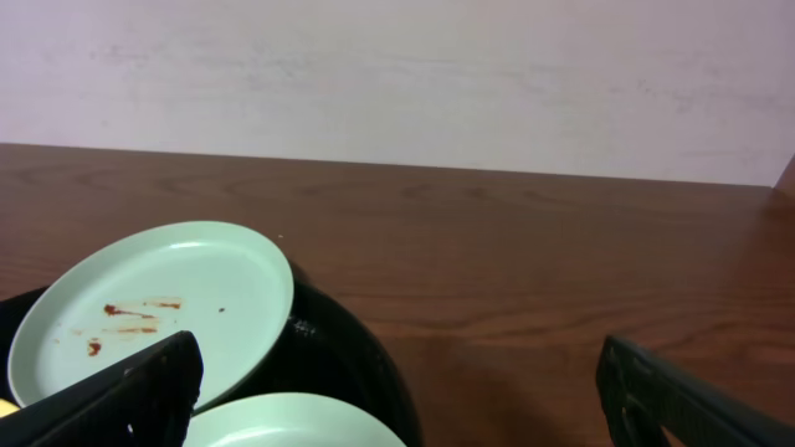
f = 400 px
Input: Left or right: which way must the jaws travel to line up with the small tray at pixel [327, 359]? Answer in a sentence.
Output: With respect to the fingers, the small tray at pixel [327, 359] is located on the left.
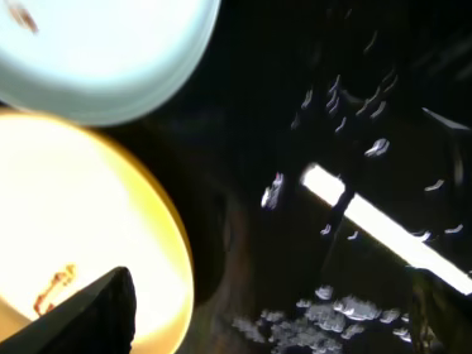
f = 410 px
Input: Left or right: which way must the jaws travel to line up with the yellow plate at pixel [41, 201]? Answer in a sentence.
Output: With respect to the fingers, the yellow plate at pixel [41, 201] is located on the left.
